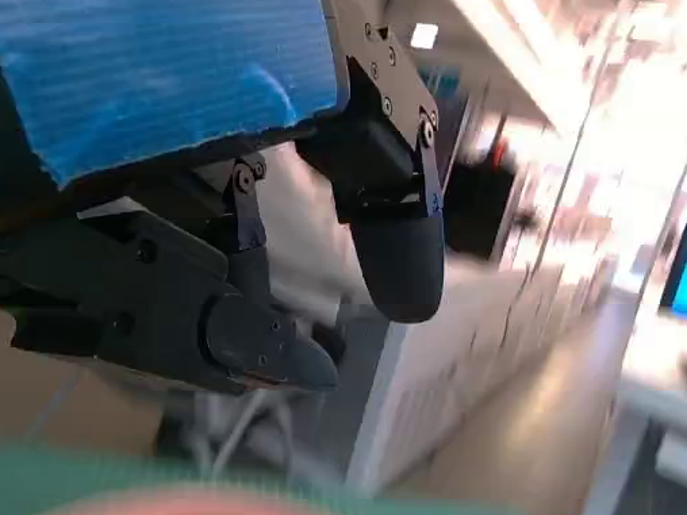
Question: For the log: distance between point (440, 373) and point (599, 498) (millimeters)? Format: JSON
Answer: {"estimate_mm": 694}

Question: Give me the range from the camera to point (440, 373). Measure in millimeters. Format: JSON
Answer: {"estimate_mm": 1656}

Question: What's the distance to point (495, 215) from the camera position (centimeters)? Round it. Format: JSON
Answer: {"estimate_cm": 179}

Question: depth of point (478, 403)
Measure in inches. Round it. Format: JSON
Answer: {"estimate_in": 83}

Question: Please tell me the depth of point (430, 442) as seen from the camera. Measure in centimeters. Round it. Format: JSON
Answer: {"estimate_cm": 177}

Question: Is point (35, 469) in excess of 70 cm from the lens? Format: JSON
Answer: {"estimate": false}

